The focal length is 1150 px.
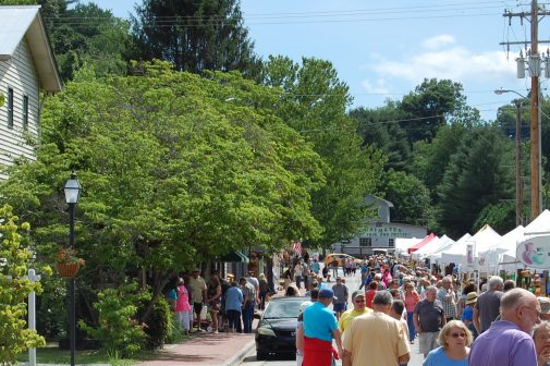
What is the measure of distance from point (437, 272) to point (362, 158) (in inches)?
401

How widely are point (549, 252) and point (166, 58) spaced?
42830 mm

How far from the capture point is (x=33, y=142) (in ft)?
97.6

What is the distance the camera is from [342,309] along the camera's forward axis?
122 ft

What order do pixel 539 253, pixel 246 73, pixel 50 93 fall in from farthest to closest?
pixel 246 73 > pixel 50 93 > pixel 539 253

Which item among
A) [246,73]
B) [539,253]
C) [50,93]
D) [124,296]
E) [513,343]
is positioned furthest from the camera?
[246,73]

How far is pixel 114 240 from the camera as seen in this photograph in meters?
26.8

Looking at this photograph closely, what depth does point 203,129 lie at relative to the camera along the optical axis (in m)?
29.3

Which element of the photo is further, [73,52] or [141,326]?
[73,52]

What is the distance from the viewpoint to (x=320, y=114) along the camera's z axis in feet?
228

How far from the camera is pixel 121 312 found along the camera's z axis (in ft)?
82.2

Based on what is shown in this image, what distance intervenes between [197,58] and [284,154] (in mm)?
23511

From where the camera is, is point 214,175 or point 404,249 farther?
point 404,249

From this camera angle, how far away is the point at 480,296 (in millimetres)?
17074

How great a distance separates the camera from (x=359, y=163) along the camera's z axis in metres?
70.5

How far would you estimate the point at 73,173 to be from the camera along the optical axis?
23311 millimetres

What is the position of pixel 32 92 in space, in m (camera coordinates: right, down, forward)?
(-7.56, -2.83, 35.59)

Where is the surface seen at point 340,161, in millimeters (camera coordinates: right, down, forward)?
(3904, -1260, 68873)

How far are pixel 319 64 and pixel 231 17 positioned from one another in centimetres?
996

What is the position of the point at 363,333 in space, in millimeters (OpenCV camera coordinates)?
(893, 1527, 11566)

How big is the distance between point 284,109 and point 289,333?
3975 cm

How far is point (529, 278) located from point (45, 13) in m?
57.1
